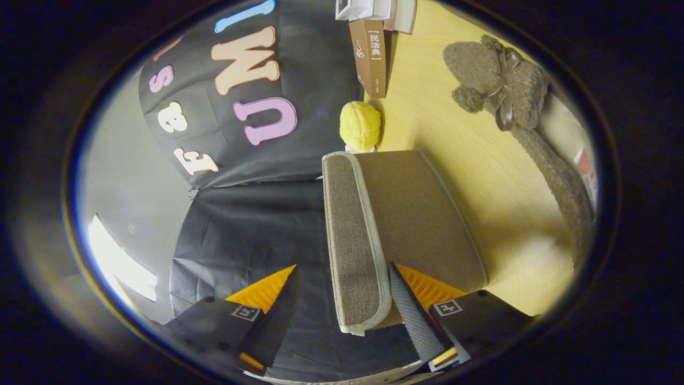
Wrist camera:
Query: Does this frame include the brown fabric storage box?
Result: Yes
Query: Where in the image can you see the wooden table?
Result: [481, 161]
